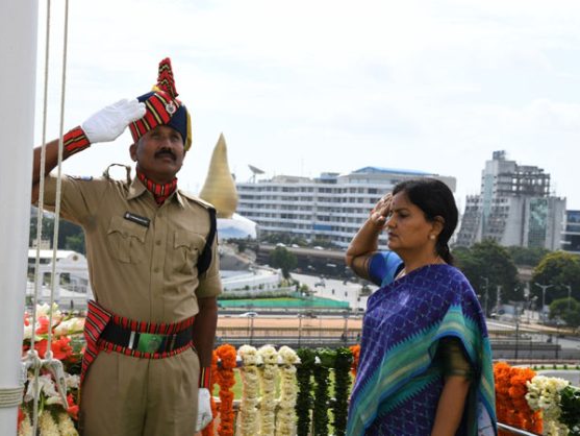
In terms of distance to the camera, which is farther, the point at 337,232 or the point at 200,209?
the point at 337,232

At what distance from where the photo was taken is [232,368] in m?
3.48

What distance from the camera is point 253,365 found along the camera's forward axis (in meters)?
3.49

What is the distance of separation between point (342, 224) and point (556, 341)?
3316 cm

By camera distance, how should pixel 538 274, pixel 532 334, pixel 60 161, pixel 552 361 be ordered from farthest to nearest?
1. pixel 538 274
2. pixel 532 334
3. pixel 552 361
4. pixel 60 161

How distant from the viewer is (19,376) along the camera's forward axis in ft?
4.90

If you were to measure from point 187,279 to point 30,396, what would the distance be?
0.50 metres

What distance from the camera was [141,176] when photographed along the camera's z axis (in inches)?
86.7

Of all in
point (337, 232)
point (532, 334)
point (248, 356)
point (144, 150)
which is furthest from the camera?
point (337, 232)

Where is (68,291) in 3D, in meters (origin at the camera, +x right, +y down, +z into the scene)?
(-7.79, 2.58, 30.56)

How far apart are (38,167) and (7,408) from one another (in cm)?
63

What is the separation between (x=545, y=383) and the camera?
333 cm

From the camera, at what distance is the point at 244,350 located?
11.5ft

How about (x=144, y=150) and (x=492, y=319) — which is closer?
(x=144, y=150)

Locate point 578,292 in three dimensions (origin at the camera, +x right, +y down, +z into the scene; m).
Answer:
(11.47, 2.96, 34.51)

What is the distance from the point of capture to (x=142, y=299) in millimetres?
2121

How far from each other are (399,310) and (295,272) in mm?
51185

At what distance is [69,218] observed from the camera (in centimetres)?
216

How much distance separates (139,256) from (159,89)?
44 cm

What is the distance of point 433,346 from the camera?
185 cm

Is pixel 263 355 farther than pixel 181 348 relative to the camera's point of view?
Yes

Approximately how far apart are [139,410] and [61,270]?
2934 cm

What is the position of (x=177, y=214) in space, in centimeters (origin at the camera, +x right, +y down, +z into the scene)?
(-29, -1, 224)
